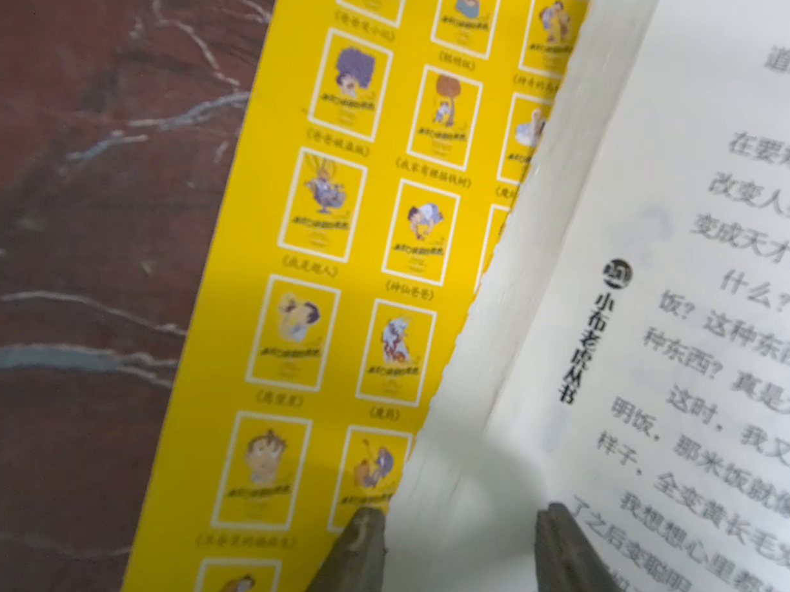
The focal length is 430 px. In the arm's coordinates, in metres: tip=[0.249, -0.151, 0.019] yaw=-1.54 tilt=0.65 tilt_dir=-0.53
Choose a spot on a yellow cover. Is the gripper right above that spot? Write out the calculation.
Yellow cover: at (309, 226)
Spot straight below the gripper: (455, 520)
Gap right in the image ≈ -0.031 m
Gap up in the image ≈ 0.061 m
Image right, in the arm's axes = (cos(yaw), sin(yaw)) = (cos(-1.54), sin(-1.54)) = (0.031, -1.000)
Image up, in the arm's axes = (-sin(yaw), cos(yaw)) = (1.000, 0.031)
Move = gap right × image right + gap up × image up = -0.031 × (0.031, -1.000) + 0.061 × (1.000, 0.031) = (0.060, 0.033) m
New position = tip + move = (0.249, -0.151) + (0.060, 0.033) = (0.309, -0.118) m
Distance to move = √(0.060² + 0.033²) = 0.068 m
Lined up (within 0.02 m)? 0.068 ≥ 0.02, so no
